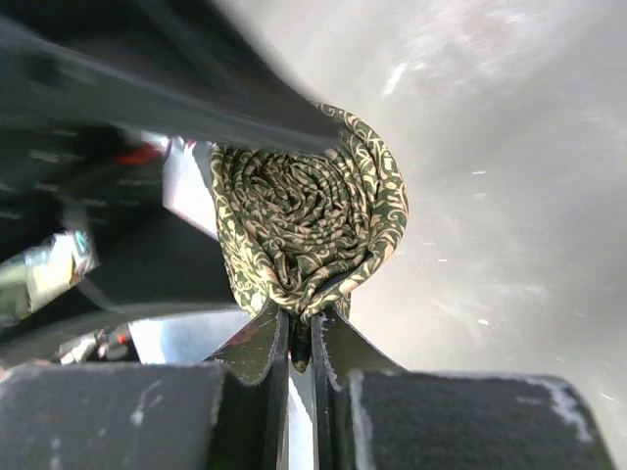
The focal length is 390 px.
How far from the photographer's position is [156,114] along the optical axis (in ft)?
0.32

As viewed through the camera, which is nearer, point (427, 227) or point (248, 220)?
point (248, 220)

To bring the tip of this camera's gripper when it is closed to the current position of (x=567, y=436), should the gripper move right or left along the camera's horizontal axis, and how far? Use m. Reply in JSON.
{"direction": "right", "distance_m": 0.024}

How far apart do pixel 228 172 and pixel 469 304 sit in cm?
23.2

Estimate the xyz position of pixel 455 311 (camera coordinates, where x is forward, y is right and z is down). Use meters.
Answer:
(0.304, 0.112, 0.058)

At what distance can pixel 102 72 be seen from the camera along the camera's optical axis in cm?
8.8

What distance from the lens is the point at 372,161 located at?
0.13 meters

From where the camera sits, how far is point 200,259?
7.24 inches

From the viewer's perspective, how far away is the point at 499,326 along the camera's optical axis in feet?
0.92

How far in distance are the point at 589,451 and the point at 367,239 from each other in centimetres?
9.2

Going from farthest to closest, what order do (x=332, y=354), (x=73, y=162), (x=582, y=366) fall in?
(x=582, y=366)
(x=73, y=162)
(x=332, y=354)

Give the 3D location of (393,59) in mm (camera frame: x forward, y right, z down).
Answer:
(308, 64, -144)

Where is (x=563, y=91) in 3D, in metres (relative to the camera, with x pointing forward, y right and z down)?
(0.232, 0.153, -0.090)

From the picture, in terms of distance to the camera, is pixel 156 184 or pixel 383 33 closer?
pixel 156 184

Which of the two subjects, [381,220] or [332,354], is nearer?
[332,354]

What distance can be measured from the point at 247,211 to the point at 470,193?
0.679 ft

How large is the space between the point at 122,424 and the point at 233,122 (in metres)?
0.09

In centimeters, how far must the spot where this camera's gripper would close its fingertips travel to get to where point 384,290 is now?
21.4

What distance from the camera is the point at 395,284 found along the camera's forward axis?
1.115ft

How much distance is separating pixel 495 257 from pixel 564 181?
67 mm

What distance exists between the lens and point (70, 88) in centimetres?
8.9

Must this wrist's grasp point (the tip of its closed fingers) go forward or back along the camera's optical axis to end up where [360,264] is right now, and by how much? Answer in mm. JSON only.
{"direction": "back", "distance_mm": 37}

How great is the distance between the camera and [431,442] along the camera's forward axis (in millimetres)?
30

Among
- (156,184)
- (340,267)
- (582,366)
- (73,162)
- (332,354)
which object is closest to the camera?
(332,354)

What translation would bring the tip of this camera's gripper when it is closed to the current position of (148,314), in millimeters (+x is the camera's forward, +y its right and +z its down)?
(17, -68, 13)

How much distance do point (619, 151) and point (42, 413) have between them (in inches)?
10.99

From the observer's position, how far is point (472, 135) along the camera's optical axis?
274 millimetres
